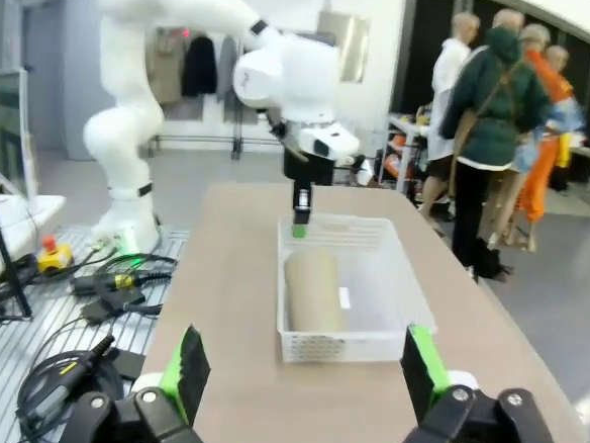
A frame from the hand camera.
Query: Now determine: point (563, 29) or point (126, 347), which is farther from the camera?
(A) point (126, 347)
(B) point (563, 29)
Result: B
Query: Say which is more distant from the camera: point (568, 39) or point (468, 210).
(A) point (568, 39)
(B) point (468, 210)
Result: A
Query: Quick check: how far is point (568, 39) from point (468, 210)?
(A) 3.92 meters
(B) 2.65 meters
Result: A
